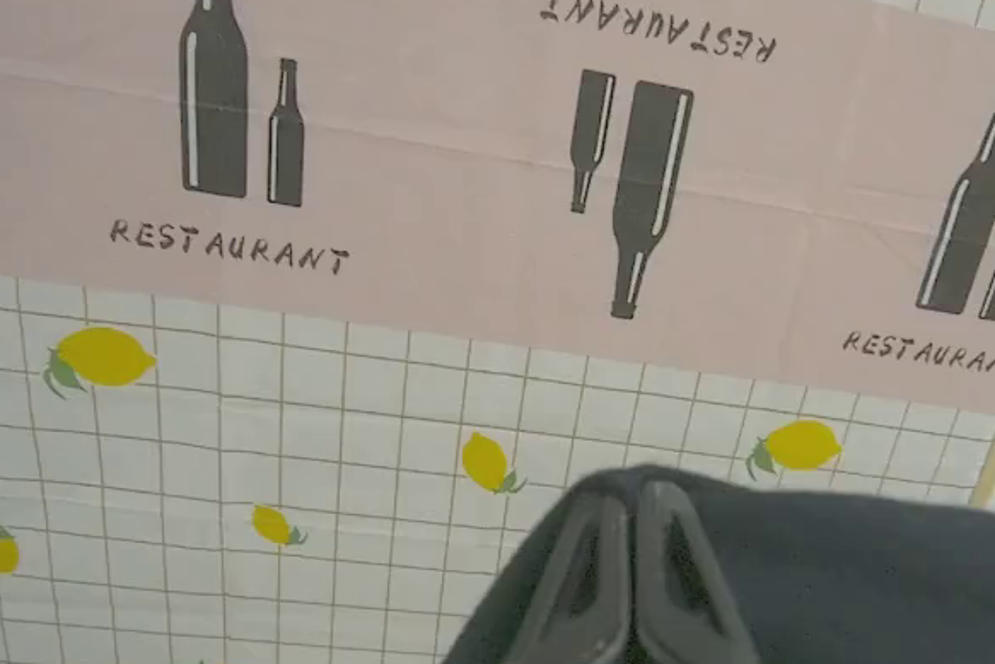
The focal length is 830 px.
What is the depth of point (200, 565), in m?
0.757
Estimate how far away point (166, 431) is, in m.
0.696
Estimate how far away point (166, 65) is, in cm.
58.0
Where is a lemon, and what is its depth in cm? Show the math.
Location: (94, 355)
Edge pixels: (46, 368), (143, 349)
Size in the image = √((143 − 46)² + (368 − 349)²) = 99 px
Real size ≈ 8.1 cm
Distance from the camera = focal length × real size ÷ size in the image = 830 × 8.1 ÷ 99 = 67.9 cm
